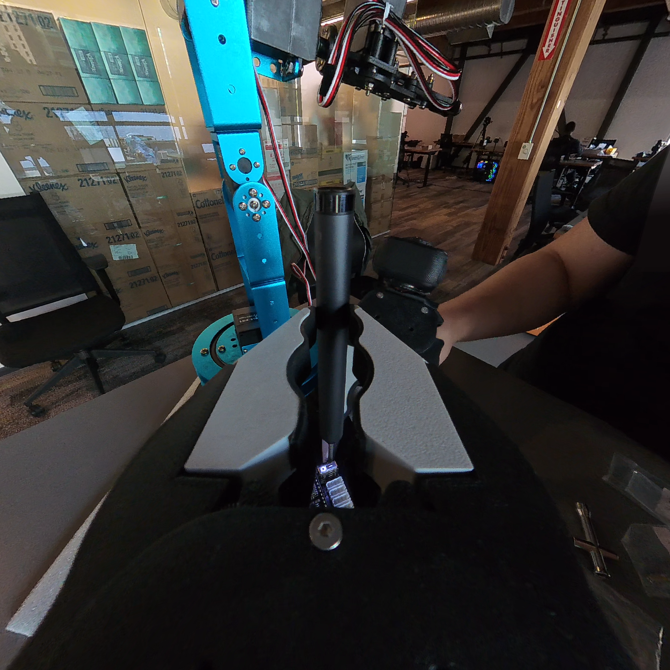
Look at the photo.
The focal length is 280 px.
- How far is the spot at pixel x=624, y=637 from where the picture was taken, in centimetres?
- 16.7 centimetres.
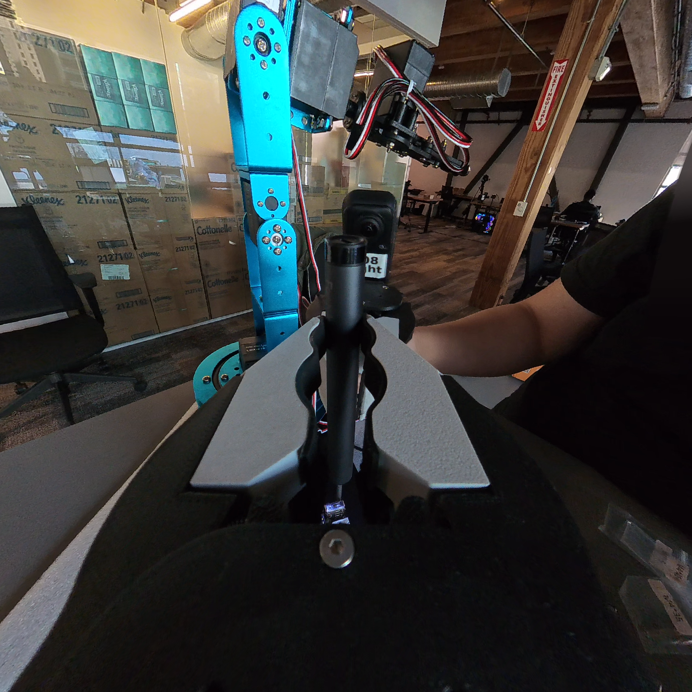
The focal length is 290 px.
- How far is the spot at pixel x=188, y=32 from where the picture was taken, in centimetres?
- 171.9 centimetres.
